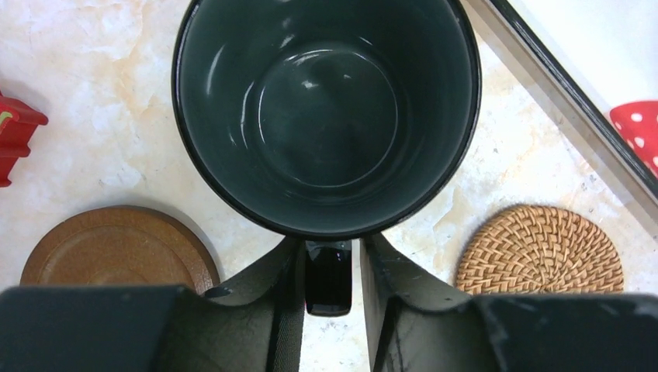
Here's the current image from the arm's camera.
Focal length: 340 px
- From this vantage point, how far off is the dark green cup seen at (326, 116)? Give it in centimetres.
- Depth: 14.0 centimetres.
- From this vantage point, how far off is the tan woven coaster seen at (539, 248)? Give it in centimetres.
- Depth: 19.4 centimetres.
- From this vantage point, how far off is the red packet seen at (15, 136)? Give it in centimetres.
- Depth: 18.0 centimetres.
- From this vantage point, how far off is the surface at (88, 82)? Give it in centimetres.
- Depth: 18.7 centimetres.
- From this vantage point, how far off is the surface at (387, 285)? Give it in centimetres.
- Depth: 7.9 centimetres.
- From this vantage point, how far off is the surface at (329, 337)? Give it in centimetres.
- Depth: 20.1 centimetres.
